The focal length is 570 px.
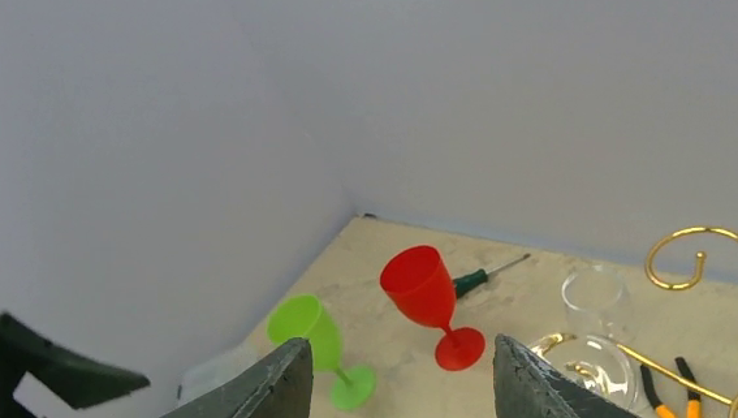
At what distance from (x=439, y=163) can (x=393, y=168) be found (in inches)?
4.61

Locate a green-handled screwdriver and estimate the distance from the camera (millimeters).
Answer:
(482,276), 856 millimeters

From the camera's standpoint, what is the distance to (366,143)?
3.243 feet

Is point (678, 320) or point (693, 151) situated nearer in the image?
point (693, 151)

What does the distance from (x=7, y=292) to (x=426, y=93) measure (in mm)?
643

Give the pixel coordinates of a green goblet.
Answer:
(314, 332)

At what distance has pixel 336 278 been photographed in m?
1.050

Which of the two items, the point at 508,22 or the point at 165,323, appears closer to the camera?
the point at 508,22

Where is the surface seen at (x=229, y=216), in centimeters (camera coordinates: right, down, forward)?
(-24.3, 1.5, 101.5)

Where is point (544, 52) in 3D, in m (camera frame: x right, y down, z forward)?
(0.191, -0.169, 0.612)

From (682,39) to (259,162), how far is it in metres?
0.728

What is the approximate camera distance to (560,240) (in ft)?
2.690

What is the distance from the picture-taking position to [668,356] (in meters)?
0.625

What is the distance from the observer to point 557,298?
2.521 ft

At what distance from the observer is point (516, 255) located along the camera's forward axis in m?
0.871

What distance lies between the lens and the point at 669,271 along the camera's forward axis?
28.30 inches

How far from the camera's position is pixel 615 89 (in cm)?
58.6

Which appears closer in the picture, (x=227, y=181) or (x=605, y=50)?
(x=605, y=50)

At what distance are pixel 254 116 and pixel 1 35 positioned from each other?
376 mm
